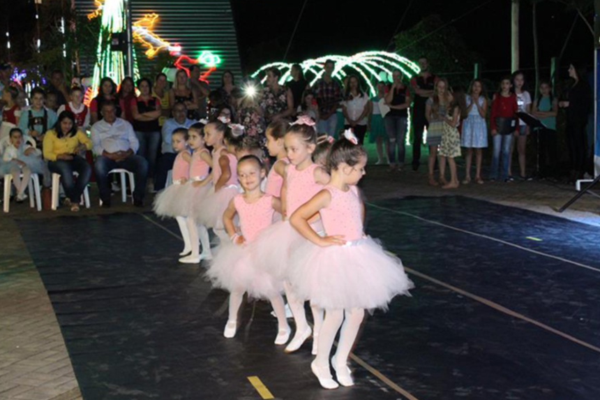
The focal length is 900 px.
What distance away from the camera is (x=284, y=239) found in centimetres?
524

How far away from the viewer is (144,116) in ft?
42.1

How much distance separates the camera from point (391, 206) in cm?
1128

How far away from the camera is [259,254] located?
5.28m

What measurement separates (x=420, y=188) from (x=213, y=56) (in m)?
16.3

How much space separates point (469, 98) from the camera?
1343cm

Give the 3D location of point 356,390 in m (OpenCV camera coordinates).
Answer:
(0.29, 0.97, 4.61)

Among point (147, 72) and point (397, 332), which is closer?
point (397, 332)

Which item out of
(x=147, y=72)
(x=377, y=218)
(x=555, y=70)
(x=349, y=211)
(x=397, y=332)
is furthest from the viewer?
(x=147, y=72)

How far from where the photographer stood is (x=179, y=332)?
575 cm

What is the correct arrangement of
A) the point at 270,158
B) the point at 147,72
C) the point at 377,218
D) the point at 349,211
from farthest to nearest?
the point at 147,72, the point at 270,158, the point at 377,218, the point at 349,211

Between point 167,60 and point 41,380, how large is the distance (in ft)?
57.9

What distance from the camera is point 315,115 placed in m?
13.7

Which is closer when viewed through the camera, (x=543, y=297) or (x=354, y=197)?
(x=354, y=197)

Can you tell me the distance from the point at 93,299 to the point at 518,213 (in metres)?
5.60

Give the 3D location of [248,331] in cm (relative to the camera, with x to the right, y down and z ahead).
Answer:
(-33, 84, 577)

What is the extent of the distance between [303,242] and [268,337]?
875 mm

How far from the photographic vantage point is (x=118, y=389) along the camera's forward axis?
15.4 feet

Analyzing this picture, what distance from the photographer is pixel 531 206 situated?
11.1 metres

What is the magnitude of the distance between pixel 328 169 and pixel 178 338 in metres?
1.57

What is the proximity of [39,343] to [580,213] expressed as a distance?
6918 millimetres

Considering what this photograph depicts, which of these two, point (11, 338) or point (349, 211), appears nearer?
point (349, 211)

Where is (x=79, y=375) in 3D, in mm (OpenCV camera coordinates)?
(-1204, 957, 4919)
